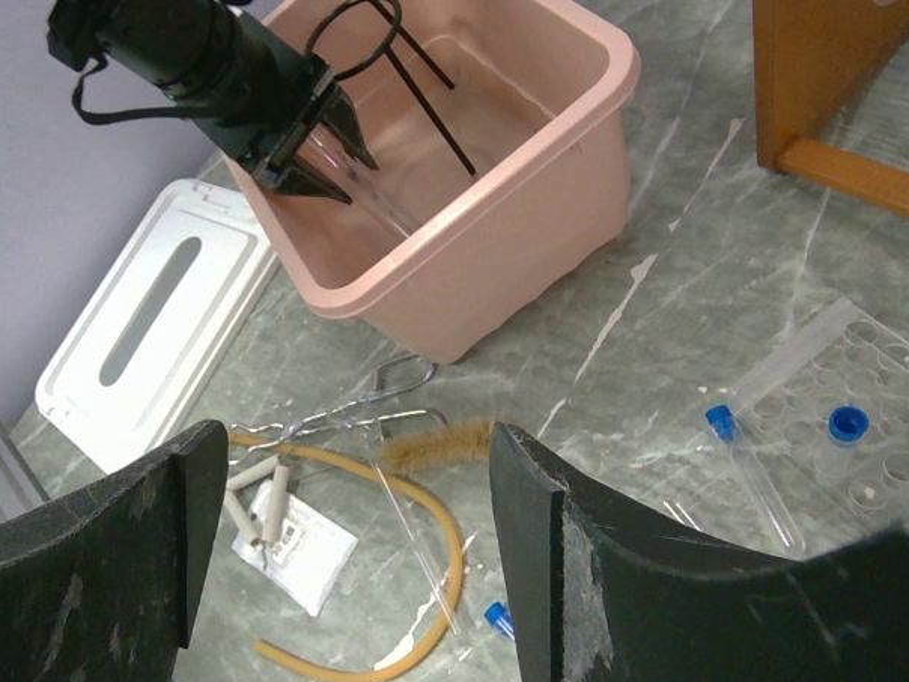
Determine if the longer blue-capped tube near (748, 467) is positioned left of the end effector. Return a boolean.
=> false
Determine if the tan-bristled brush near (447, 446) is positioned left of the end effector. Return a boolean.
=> false
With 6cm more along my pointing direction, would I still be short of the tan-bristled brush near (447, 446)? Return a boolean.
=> true
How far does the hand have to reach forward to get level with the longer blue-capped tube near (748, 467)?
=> It's 10.0cm.
